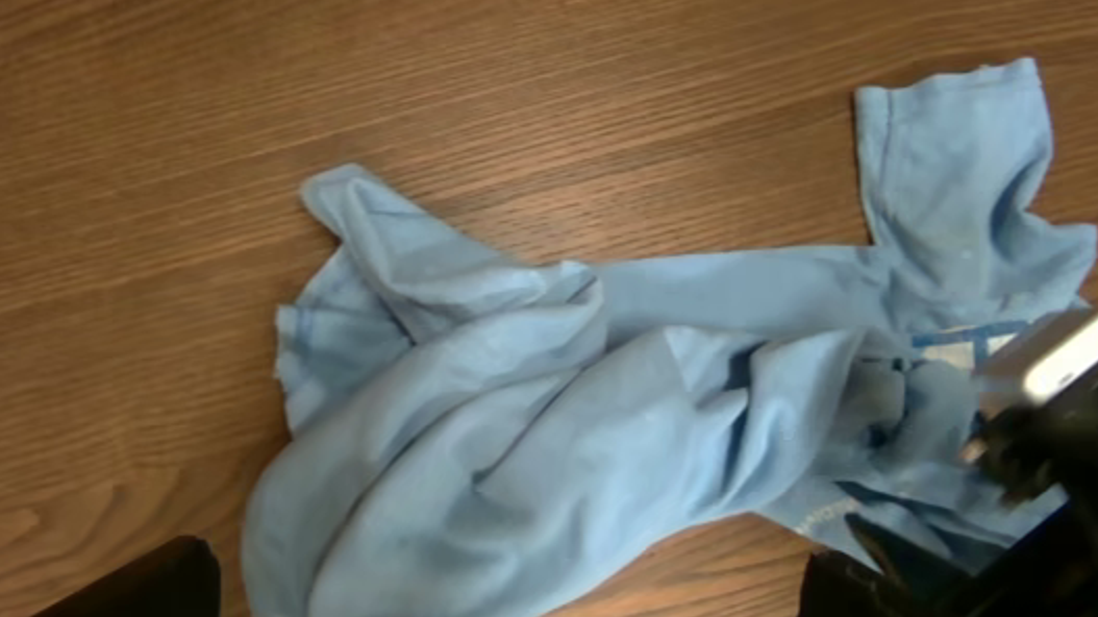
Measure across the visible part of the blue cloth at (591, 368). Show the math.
True size ≈ 38.7 cm
Endpoints: (289, 409), (1067, 305)
Size in pixels = √((1067 - 289)² + (409 - 305)²) = 785 px
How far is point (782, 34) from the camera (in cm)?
35.1
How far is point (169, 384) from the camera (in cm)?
31.5
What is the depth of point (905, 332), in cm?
34.5
